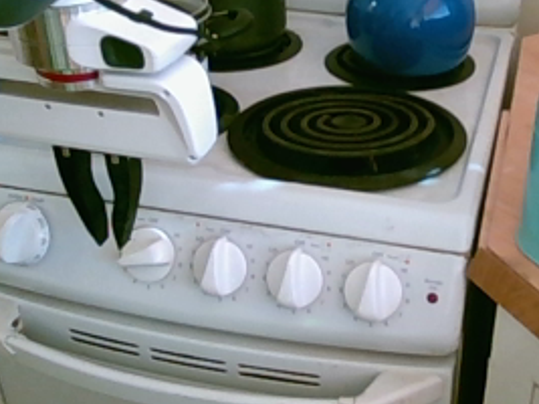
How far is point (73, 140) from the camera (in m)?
0.607
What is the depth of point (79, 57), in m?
0.541
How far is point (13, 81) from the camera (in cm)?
59.8
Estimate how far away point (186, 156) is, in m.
0.586
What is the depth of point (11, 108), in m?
0.607
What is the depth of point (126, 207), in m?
0.636
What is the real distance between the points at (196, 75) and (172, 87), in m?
0.027
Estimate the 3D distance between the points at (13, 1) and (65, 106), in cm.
16.0
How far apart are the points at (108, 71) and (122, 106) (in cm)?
3.5
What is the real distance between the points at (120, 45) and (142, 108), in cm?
5.8
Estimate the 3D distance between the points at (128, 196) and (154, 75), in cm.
12.6
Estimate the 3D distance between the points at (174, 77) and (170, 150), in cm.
6.1
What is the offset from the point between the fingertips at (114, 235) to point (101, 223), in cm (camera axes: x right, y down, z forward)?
-1.1, -1.0, 0.1
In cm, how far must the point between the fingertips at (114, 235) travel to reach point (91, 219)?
2.5
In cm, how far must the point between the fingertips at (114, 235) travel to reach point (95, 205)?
3.1
